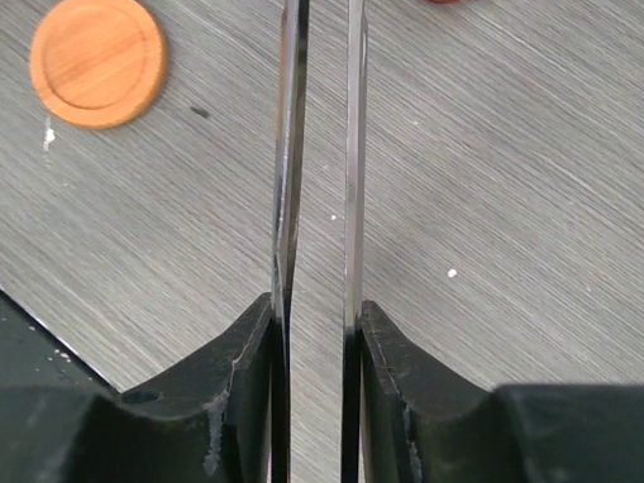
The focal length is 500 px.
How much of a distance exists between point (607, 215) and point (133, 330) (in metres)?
0.302

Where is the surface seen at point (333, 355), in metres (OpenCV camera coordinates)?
(0.007, 0.070, 0.304)

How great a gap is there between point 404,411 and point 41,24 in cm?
35.7

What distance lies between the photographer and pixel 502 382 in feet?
0.965

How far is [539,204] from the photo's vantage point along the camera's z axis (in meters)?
0.299

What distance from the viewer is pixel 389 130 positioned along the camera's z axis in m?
0.310

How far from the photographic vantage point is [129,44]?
313mm

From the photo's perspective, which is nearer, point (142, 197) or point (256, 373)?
point (256, 373)

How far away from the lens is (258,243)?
0.312 m

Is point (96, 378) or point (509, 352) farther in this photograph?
point (96, 378)

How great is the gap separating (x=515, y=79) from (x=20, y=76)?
0.324 m

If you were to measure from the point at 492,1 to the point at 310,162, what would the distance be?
15.2 cm

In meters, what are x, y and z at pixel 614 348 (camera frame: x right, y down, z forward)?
(0.174, 0.064, 0.290)

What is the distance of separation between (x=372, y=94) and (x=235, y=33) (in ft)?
0.321

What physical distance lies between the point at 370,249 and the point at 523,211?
0.096m

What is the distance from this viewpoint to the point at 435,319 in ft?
0.985

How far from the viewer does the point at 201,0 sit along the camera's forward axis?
0.326m

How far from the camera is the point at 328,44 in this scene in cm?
31.7

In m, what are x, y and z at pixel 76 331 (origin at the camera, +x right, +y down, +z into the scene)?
(-0.159, 0.059, 0.319)

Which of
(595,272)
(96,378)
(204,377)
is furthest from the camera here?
(96,378)

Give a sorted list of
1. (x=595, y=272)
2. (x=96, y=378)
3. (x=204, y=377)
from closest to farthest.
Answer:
(x=204, y=377), (x=595, y=272), (x=96, y=378)

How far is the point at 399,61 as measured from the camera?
313 millimetres

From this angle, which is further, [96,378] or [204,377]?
[96,378]
